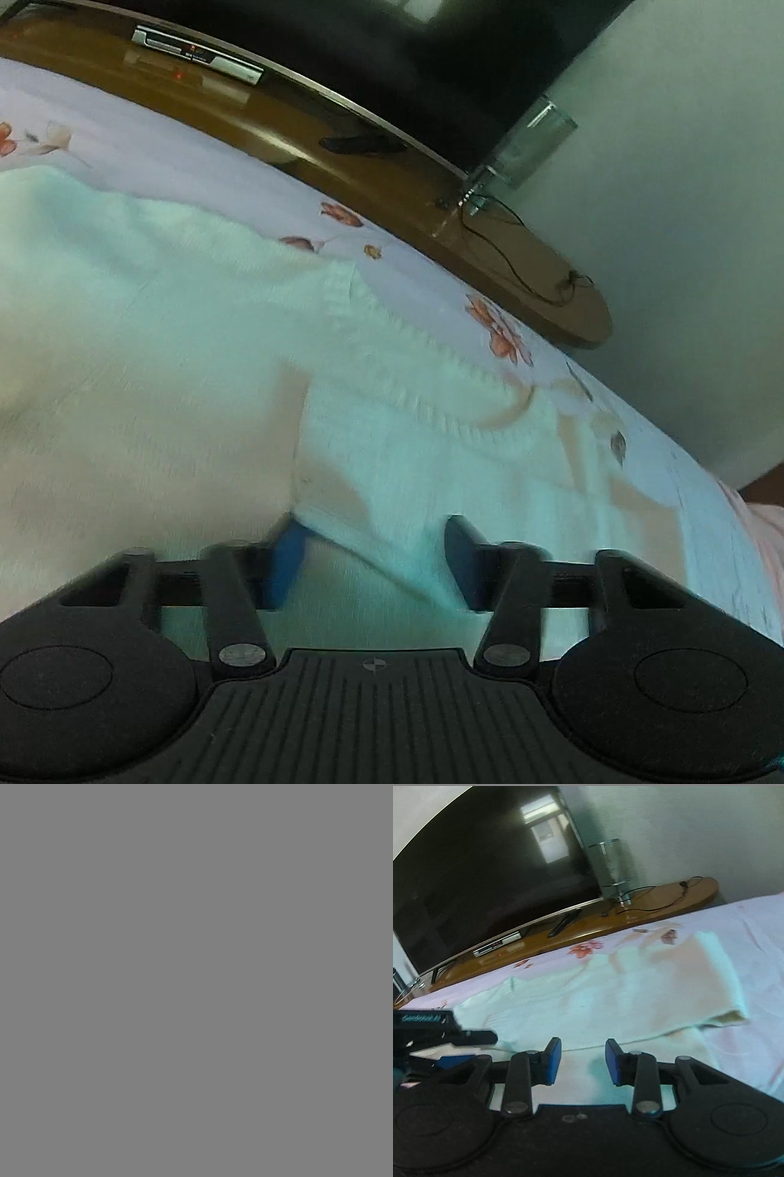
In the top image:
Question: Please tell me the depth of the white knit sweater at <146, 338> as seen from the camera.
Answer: Roughly 15.6 centimetres.

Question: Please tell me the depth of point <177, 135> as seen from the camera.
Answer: Roughly 25.8 centimetres.

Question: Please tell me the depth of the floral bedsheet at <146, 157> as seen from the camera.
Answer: Roughly 22.1 centimetres.

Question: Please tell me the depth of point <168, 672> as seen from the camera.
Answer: Roughly 5.0 centimetres.

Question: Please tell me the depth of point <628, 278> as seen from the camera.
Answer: Roughly 104.8 centimetres.

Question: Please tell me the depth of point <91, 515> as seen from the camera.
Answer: Roughly 10.9 centimetres.

